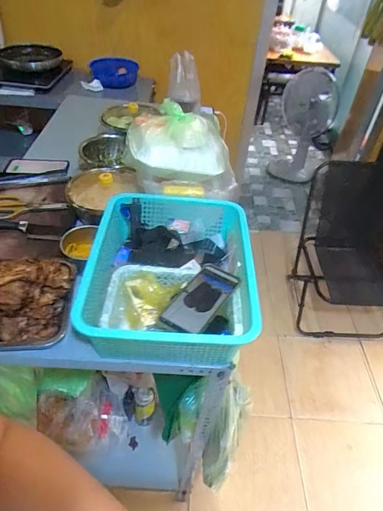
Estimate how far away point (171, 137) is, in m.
0.830
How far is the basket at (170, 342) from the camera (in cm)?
73.4
